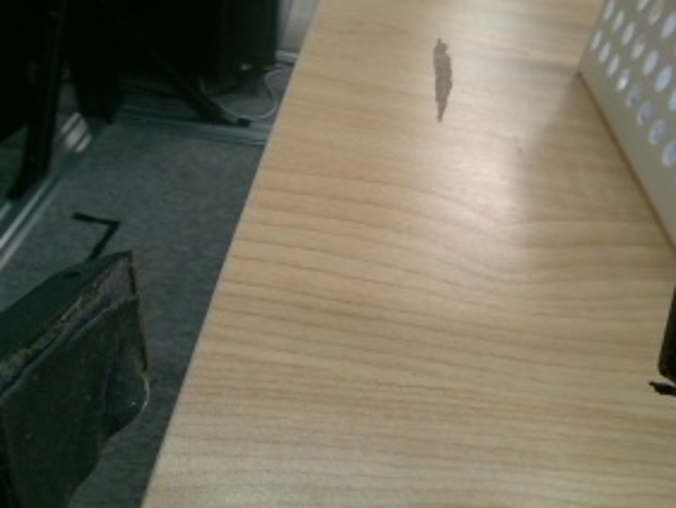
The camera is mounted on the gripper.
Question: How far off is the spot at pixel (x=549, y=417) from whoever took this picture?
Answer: 13.7 cm.

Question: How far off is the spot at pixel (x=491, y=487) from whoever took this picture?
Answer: 12.2 cm.

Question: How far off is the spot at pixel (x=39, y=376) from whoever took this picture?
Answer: 6.2 cm.

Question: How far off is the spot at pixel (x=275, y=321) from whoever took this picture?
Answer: 14.9 cm.

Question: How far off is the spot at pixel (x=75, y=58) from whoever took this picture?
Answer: 122.3 cm.

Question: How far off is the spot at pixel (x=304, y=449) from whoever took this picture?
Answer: 12.4 cm.

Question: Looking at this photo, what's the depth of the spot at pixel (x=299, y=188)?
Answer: 19.2 cm.

